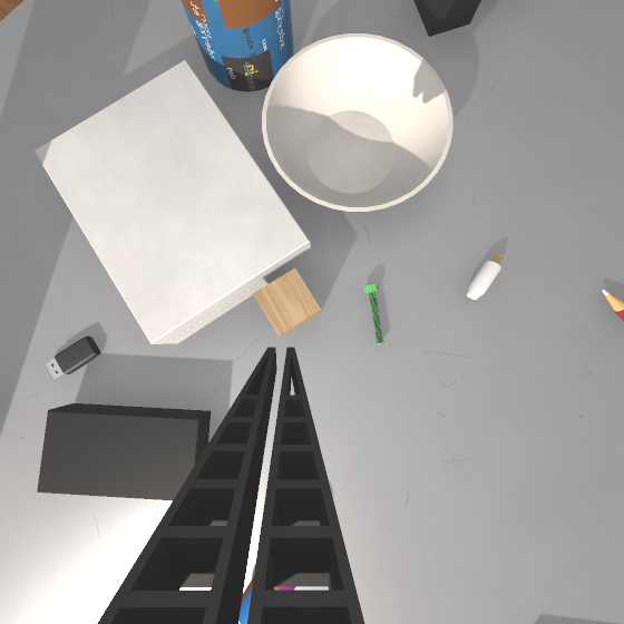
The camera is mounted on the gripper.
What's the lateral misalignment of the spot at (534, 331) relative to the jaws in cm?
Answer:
Right by 18.1 centimeters.
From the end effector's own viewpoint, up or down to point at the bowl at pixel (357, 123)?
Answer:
Up.
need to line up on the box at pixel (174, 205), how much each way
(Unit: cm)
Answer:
Left by 7.9 centimeters and up by 4.5 centimeters.
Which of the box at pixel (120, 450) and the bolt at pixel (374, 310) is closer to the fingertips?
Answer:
The bolt.
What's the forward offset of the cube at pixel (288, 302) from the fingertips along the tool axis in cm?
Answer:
8.2 centimeters.
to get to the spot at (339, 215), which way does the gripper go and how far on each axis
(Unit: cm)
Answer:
Right by 3.4 centimeters, up by 3.4 centimeters and forward by 14.8 centimeters.
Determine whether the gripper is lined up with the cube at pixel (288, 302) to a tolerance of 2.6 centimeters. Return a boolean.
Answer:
True
